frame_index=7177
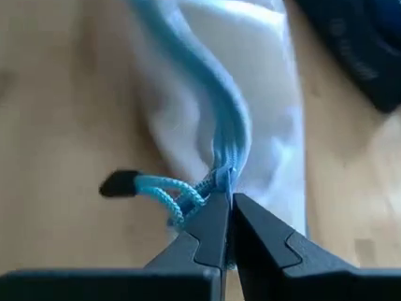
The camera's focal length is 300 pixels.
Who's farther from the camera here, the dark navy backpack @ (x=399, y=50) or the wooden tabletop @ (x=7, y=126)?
The dark navy backpack.
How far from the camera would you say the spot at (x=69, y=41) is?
About 215 mm.
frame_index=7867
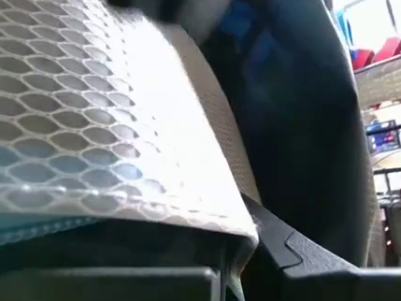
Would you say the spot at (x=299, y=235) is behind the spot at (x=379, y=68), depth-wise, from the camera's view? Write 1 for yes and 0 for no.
0
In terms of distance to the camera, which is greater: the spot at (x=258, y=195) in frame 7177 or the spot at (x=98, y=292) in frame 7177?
The spot at (x=258, y=195) in frame 7177.
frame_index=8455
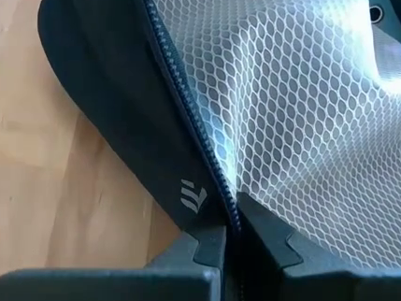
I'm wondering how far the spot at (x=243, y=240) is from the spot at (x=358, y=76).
About 102 mm.
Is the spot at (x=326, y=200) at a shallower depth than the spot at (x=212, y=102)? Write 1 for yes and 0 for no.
0
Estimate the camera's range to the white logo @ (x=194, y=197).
About 104 mm.
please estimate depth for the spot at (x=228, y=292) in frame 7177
About 221 mm.
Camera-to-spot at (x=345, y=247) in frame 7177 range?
About 323 mm.
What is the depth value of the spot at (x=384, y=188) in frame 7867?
About 3420 mm.
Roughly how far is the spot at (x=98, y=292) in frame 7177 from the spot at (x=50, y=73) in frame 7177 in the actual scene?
About 198 mm.
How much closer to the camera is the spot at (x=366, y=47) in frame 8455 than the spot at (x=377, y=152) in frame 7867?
3508 mm.
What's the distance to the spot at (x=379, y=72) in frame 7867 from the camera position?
About 3568 mm.
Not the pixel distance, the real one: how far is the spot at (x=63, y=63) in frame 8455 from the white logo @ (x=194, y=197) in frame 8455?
About 84 mm.
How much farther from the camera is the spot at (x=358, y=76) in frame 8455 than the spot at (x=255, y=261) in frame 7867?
66 mm.
